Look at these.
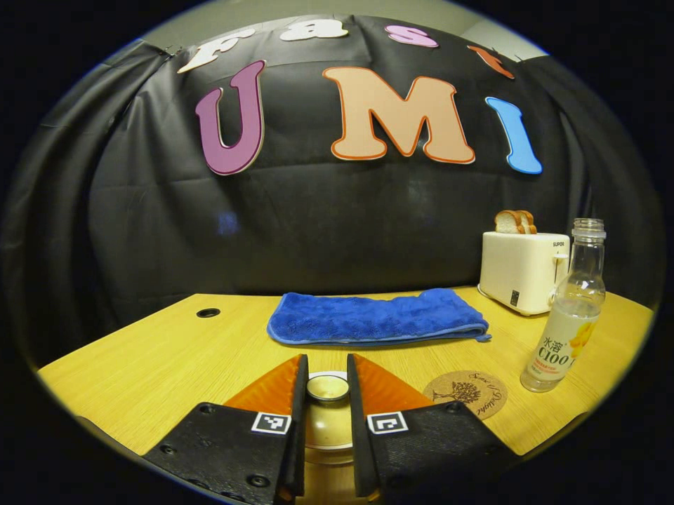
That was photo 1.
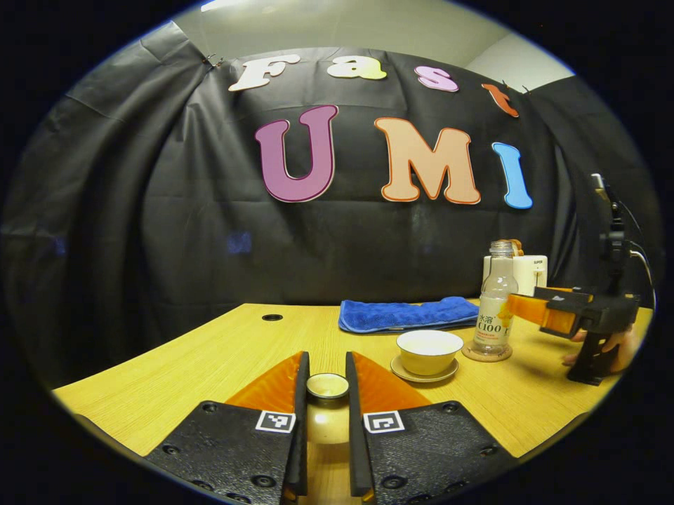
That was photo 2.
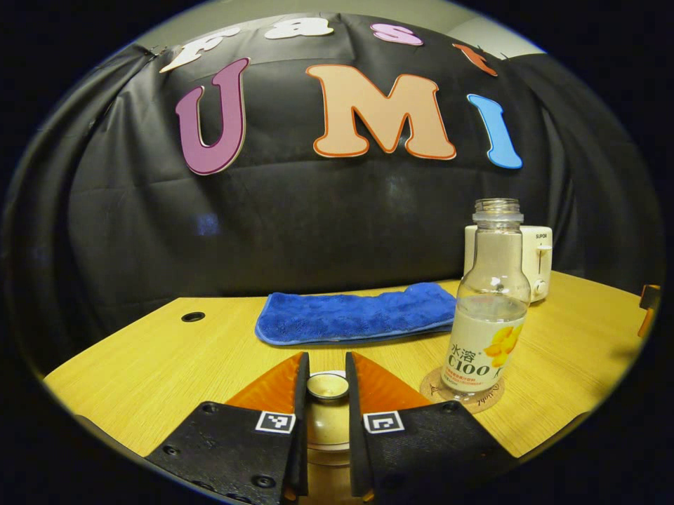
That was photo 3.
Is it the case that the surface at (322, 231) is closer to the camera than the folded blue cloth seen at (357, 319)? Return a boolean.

False

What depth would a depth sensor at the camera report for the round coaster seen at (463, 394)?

136 mm

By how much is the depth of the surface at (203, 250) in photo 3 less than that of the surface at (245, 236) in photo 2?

163 mm

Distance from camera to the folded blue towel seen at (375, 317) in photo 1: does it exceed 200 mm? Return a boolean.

True

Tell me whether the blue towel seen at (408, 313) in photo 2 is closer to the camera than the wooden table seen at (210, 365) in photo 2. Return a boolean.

False

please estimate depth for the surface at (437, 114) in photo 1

402 mm

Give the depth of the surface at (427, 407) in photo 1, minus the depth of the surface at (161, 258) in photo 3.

-393 mm

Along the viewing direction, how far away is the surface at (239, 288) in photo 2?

641 mm

